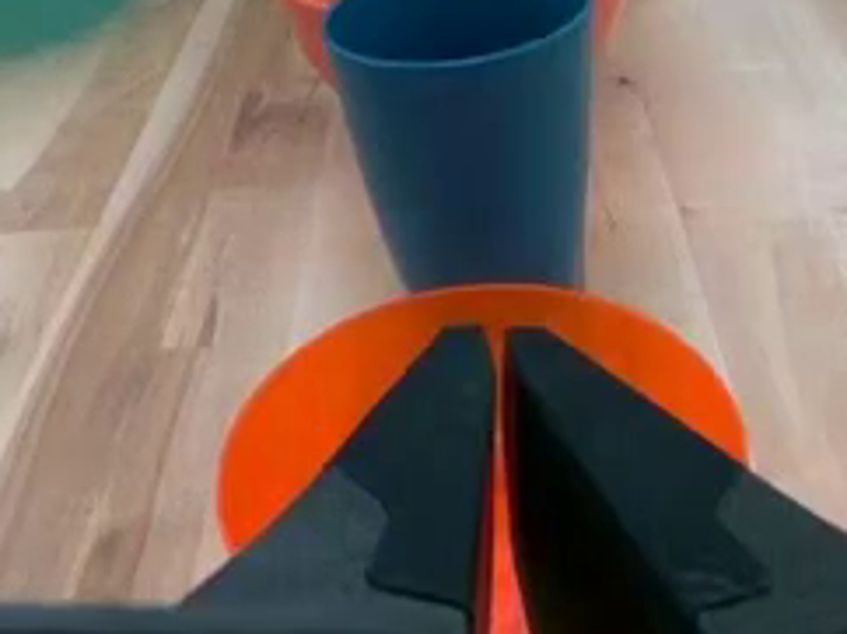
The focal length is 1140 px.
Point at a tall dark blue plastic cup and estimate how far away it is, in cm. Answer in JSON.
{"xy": [474, 166], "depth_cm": 31.2}
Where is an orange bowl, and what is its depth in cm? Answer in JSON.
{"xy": [313, 404], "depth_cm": 29.1}
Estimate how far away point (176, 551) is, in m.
0.301
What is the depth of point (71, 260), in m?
0.432
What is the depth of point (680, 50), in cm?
51.0
